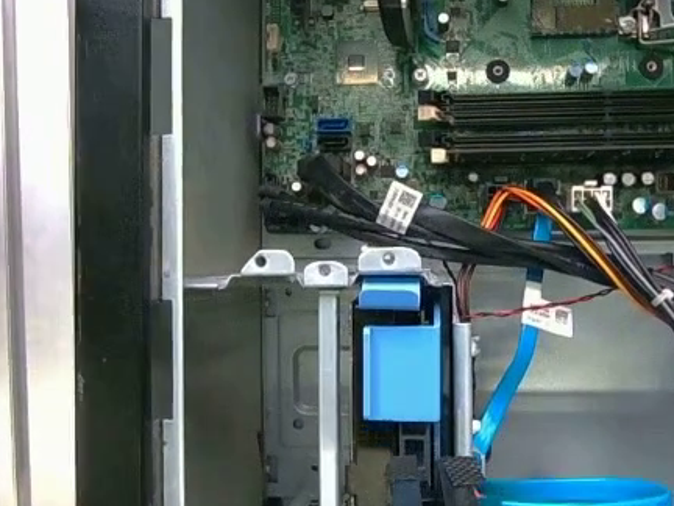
Query: The point at x=617, y=35 is how far from the camera?
Result: approx. 0.30 m
Query: Depth ordering question: the point at x=420, y=297 in front of the point at x=275, y=192 relative to the camera?
Result: yes
Query: what depth is the point at x=392, y=403 at
Result: approx. 0.17 m
Query: Find the distance between the point at x=457, y=195 and the camera.
Result: approx. 0.31 m
